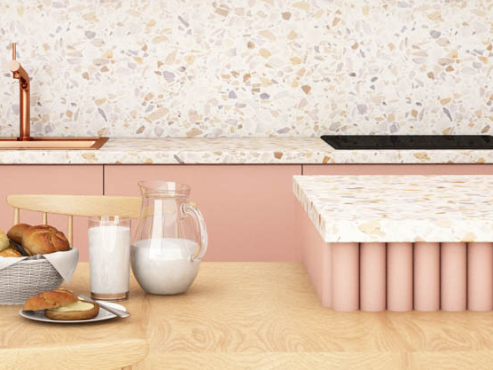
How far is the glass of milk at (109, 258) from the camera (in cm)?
137.9
